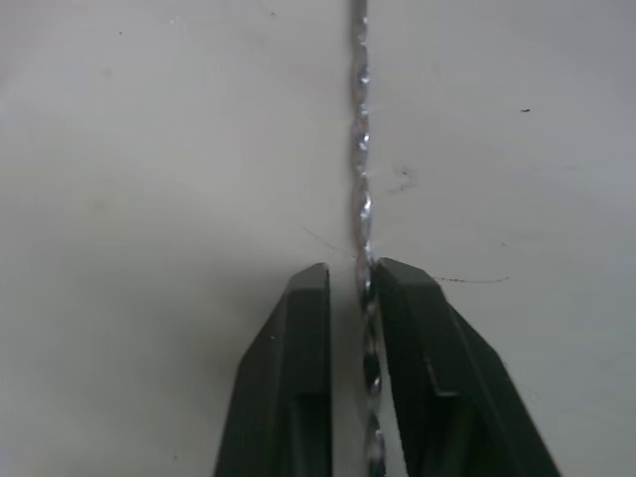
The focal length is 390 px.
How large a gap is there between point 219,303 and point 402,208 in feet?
0.191

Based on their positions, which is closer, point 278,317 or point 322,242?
point 278,317

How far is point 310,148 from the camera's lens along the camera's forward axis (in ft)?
0.392

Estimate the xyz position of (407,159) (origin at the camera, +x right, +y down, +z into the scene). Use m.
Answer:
(0.027, -0.023, 0.118)

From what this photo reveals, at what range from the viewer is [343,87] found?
125 millimetres

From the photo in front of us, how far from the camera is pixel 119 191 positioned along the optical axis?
118 mm

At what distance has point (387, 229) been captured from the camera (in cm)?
11.2

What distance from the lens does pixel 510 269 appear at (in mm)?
109

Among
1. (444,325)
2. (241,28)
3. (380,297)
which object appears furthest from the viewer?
(241,28)

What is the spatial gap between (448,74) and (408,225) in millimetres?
54

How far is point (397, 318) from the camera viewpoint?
0.077 meters

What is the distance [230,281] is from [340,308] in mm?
31

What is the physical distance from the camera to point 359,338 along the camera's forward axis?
0.327 feet

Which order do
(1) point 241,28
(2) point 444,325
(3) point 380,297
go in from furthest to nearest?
(1) point 241,28 > (3) point 380,297 > (2) point 444,325

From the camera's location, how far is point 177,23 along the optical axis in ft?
0.442

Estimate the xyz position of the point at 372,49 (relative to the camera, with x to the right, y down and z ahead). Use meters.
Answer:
(0.018, -0.062, 0.129)

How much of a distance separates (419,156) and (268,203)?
0.156 feet

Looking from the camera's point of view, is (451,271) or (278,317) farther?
(451,271)

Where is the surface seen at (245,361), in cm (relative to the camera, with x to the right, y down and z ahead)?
(-1.3, 2.2, 6.8)

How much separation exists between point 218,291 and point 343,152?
0.055 meters

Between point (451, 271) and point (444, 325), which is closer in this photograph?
point (444, 325)

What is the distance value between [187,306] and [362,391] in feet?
0.167

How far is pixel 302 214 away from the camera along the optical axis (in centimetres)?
11.4
